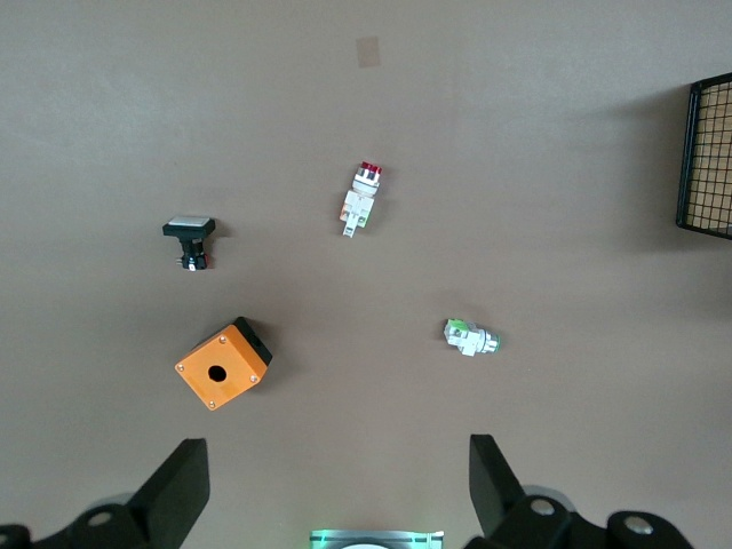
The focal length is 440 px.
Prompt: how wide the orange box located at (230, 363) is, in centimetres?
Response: 9.7 cm

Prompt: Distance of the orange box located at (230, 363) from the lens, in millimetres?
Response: 513 mm

